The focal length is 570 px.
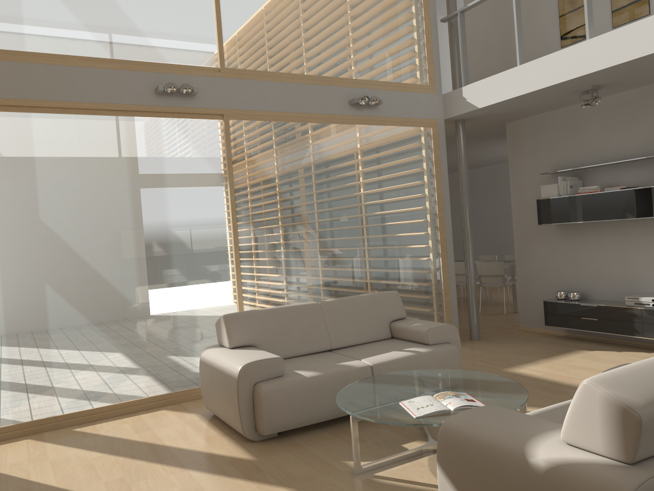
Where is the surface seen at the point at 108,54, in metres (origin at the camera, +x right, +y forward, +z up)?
(-1.90, 4.94, 1.67)

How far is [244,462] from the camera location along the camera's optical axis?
3654 millimetres

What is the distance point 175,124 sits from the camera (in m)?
5.22

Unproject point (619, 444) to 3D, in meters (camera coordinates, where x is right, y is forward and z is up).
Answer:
(0.98, 1.91, -0.67)

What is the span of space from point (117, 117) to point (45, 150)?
0.66m

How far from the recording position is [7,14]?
15.0 feet

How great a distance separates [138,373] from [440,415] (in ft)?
9.70

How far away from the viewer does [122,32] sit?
197 inches

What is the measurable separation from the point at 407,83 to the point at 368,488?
186 inches

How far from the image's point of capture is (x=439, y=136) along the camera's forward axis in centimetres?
676

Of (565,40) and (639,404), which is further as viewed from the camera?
(565,40)

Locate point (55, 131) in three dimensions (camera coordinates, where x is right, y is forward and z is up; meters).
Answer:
(-2.26, 4.72, 0.95)

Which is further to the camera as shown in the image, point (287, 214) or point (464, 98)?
point (464, 98)

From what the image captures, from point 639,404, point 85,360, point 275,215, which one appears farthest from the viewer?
point 275,215

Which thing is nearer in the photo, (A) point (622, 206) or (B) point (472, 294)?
(A) point (622, 206)

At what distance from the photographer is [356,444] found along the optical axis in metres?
3.34

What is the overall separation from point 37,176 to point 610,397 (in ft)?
14.6

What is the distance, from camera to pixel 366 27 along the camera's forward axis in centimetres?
627

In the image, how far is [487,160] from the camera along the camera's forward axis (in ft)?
37.8

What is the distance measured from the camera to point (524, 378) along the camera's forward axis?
512 cm

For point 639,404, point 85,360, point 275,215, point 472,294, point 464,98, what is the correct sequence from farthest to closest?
point 472,294 > point 464,98 > point 275,215 > point 85,360 > point 639,404

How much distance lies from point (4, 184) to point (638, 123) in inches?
237

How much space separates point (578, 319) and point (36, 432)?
5488mm
